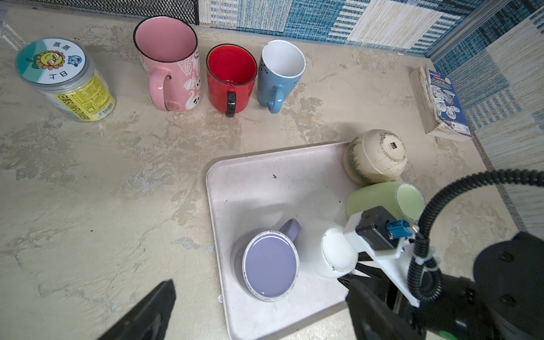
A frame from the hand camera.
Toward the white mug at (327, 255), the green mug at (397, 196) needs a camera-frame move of 125mm left, 61mm down and 51mm back.
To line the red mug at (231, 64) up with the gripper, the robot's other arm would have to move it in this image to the right.
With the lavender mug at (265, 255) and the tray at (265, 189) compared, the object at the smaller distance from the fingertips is the lavender mug.
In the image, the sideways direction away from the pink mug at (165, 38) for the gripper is right.
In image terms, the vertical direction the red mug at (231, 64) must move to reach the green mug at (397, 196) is down.
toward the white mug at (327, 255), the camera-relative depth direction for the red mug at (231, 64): closer
